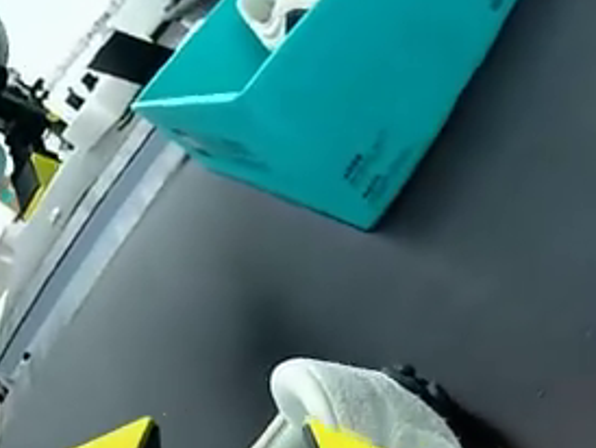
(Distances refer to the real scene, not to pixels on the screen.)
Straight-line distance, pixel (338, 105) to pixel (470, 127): 4.2 inches.
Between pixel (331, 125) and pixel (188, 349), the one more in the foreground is pixel (331, 125).
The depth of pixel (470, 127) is 12.5 inches.
